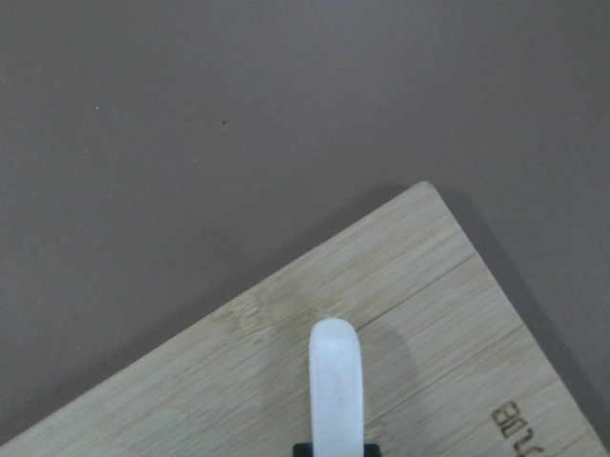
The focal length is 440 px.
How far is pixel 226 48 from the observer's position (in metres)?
0.19

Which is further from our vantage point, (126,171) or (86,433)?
(126,171)

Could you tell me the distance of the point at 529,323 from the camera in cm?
17.9

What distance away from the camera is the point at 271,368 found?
162 millimetres

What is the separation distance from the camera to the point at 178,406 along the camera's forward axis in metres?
0.16

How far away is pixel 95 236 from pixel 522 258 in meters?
0.18

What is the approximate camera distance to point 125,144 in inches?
7.38

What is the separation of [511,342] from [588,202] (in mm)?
71

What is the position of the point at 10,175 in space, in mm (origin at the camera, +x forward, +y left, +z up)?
(187, 125, 23)

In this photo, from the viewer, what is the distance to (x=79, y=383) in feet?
0.58

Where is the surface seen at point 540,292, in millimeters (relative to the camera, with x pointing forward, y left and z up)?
(180, -96, -25)

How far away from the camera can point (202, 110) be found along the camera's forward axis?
18.8cm

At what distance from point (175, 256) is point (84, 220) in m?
0.04

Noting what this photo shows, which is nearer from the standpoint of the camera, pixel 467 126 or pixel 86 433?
pixel 86 433

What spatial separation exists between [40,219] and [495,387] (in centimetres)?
19.1

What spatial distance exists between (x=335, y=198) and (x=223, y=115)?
5.9 cm

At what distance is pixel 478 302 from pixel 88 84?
0.18 metres

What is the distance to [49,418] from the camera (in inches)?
6.44

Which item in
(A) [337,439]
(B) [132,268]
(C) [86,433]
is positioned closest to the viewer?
(A) [337,439]

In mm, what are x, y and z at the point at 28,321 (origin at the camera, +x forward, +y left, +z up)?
(182, 114, -38)

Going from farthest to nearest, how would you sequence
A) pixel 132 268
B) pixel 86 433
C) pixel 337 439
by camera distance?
pixel 132 268 → pixel 86 433 → pixel 337 439

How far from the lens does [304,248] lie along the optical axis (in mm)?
182

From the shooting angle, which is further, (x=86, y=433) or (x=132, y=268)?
(x=132, y=268)
